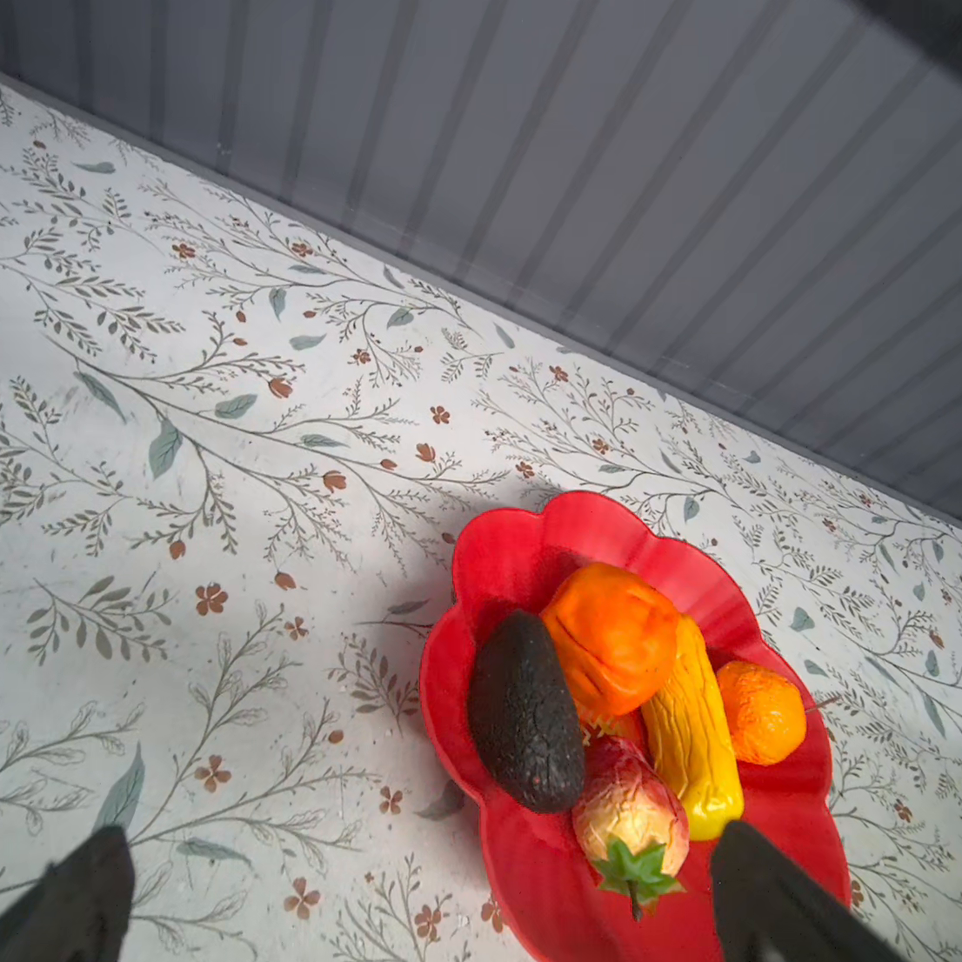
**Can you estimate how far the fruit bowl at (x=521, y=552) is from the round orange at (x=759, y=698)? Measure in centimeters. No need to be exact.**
Roughly 15 centimeters.

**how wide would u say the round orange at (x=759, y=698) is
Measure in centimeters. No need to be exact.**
Best guess: 4 centimeters.

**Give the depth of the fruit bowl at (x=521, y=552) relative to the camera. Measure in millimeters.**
About 351 millimeters.

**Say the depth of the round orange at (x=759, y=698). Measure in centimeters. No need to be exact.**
The camera is 32 centimeters from the round orange at (x=759, y=698).

